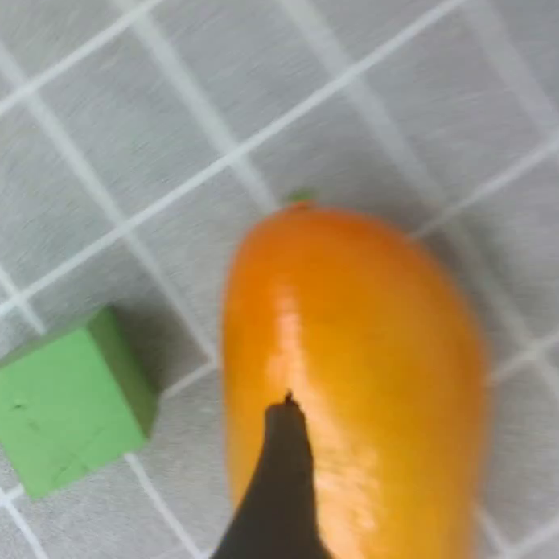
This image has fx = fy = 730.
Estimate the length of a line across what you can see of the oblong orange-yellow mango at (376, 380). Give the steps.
Real size ≈ 6.5 cm
Edge pixels: (223, 380), (487, 380)
Size in pixels = 487 − 223 = 264 px
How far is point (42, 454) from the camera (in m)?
0.184
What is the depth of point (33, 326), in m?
0.219
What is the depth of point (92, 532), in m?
0.225
